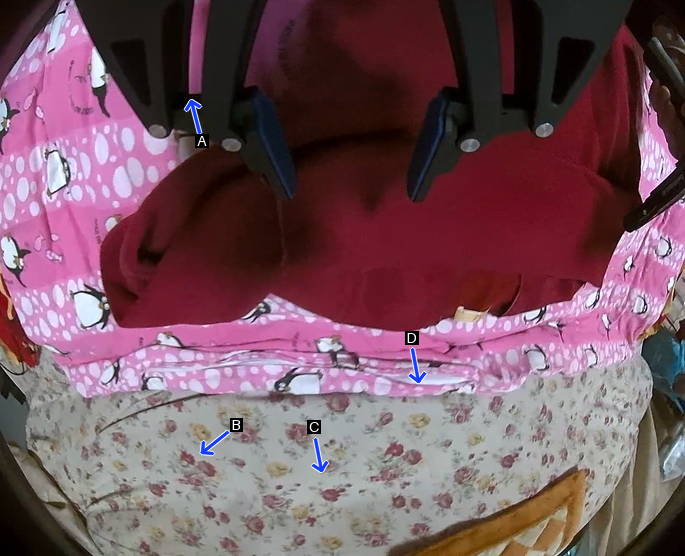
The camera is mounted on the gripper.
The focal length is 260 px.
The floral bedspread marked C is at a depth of 23 cm.
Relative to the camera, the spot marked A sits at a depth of 6 cm.
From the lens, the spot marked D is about 25 cm away.
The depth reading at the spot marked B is 21 cm.
